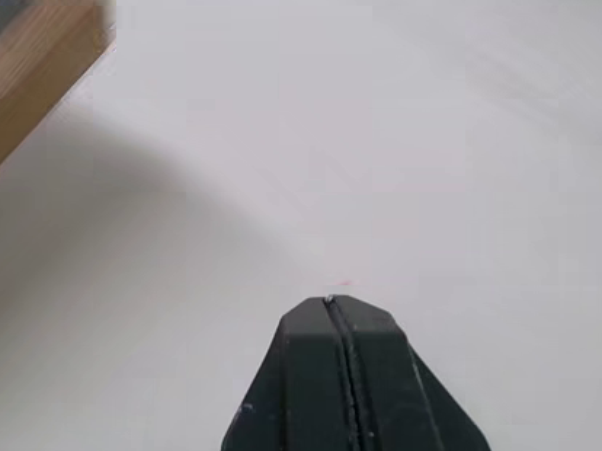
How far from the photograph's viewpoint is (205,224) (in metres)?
0.135

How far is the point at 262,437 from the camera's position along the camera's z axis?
0.064 meters

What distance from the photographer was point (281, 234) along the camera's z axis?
0.444ft

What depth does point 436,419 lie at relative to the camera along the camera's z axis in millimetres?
64

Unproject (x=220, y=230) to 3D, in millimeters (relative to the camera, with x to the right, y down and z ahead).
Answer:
(-19, 1, 135)

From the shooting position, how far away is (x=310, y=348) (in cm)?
7.2

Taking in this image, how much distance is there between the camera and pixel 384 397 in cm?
6.4

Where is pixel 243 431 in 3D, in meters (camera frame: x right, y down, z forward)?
(-0.007, 0.024, 0.065)

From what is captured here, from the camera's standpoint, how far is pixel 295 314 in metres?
0.083

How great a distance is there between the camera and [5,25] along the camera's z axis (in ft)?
0.365

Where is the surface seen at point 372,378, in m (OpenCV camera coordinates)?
(0.008, 0.018, 0.066)

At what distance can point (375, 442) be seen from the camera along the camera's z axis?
0.060 meters
